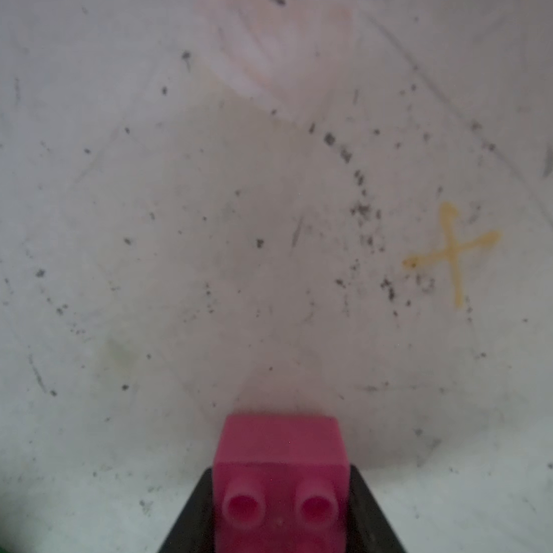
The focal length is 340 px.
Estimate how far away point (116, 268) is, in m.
0.089
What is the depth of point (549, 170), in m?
0.086
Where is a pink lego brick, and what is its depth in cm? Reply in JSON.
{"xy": [280, 464], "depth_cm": 8.0}
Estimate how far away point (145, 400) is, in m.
0.097
